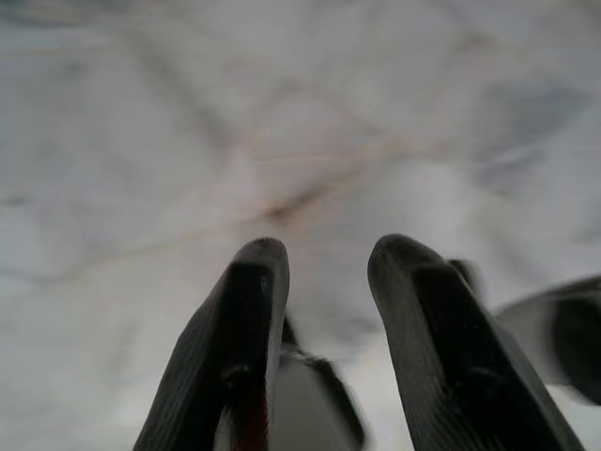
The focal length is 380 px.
(1) Can you measure the spot at <400, 168> to the spot at <28, 126>, in mm?
Solution: 848 mm
(2) Can you measure the spot at <65, 41> to the spot at <571, 234>, in mm?
Solution: 1236 mm
(3) Can you measure the spot at <314, 156> to the spot at <284, 17>, in mm?
Solution: 335 mm
(4) i need the depth for the spot at <65, 41>
I need it in mm.
Solution: 881 mm
(5) How far is the spot at <571, 234> from where the picture was taken, in mm?
Solution: 858 mm
